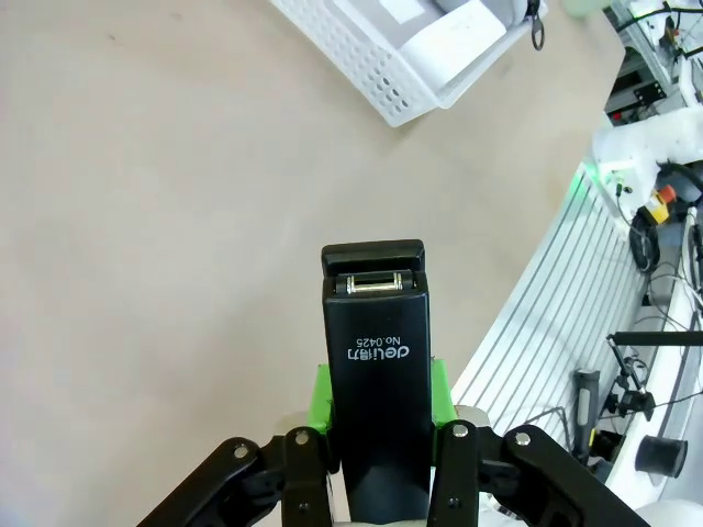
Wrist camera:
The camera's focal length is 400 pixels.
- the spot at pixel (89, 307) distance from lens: 23.3 centimeters
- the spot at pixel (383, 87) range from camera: 30.8 centimeters
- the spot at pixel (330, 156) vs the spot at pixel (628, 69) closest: the spot at pixel (330, 156)
